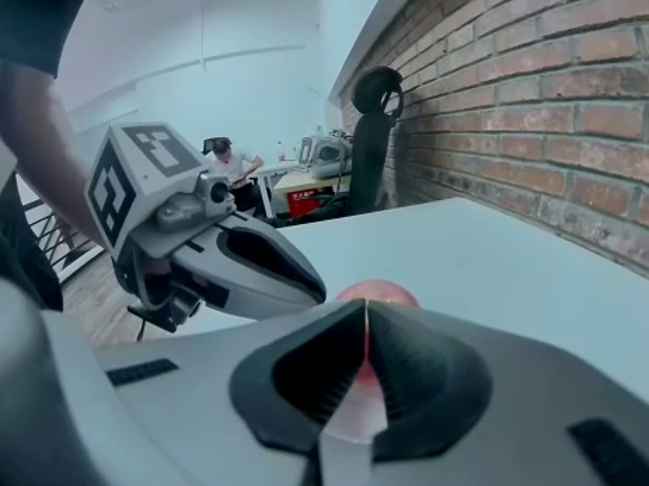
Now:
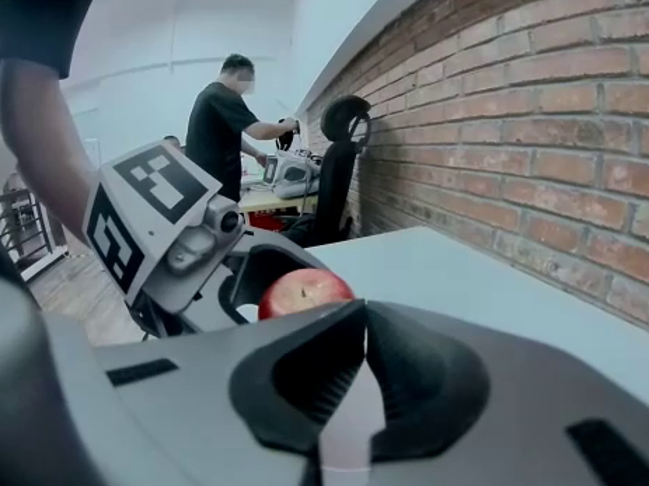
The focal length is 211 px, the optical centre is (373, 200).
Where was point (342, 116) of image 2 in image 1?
[373, 91]
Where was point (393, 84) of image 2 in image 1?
[423, 53]
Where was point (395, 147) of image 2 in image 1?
[430, 118]
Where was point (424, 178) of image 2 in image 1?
[461, 146]
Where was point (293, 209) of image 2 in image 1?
[329, 189]
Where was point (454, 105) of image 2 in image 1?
[488, 66]
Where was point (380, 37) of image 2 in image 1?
[406, 8]
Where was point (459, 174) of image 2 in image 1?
[498, 138]
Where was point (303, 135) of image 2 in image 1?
[337, 118]
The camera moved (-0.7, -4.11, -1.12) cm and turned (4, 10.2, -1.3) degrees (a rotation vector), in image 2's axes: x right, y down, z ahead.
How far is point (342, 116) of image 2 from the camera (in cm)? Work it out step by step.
Same point in image 1: (373, 91)
Lens distortion: too large to triangulate
Depth by eye ≈ 69.1 cm
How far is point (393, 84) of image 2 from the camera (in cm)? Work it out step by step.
Same point in image 1: (423, 53)
Lens distortion: too large to triangulate
Depth by eye ≈ 71.9 cm
